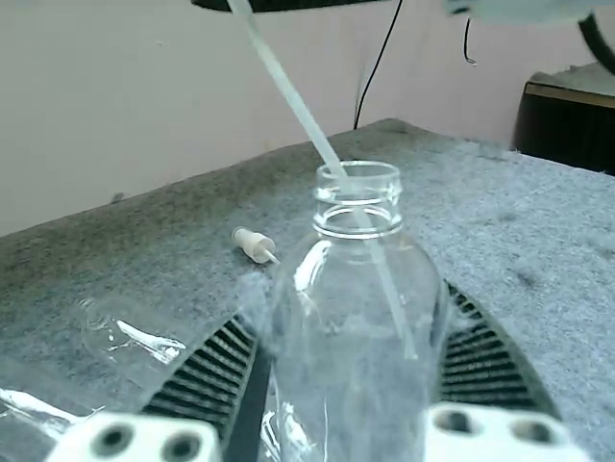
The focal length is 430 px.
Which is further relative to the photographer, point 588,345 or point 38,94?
point 38,94

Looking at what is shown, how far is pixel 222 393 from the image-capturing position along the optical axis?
0.088 m

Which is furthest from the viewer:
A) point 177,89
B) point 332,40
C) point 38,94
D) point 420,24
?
point 420,24

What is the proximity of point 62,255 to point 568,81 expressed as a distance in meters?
1.322

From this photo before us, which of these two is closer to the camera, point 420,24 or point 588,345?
point 588,345

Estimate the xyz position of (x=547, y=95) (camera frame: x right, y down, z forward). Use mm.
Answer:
(670, -368, 1212)

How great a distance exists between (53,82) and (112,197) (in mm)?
142

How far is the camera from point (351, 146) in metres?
0.737

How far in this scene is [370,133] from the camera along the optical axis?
32.41 inches

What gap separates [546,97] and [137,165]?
1.177 m

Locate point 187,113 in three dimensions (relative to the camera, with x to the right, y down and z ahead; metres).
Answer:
(-0.152, -0.148, 0.559)

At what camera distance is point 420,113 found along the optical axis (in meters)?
0.884

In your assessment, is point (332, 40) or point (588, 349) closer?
point (588, 349)

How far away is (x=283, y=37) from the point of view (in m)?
0.601

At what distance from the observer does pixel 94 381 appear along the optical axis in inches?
11.07

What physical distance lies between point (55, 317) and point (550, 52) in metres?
1.318

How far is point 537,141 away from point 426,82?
641 millimetres

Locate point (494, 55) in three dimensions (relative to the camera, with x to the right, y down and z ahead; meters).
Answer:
(0.429, -0.394, 0.995)

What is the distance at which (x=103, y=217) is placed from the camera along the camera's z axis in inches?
19.93

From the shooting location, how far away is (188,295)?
1.217 ft

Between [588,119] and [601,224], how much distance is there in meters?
0.891

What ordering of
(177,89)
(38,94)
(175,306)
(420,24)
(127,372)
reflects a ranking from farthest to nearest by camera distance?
(420,24) > (177,89) > (38,94) > (175,306) > (127,372)

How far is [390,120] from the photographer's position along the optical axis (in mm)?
842
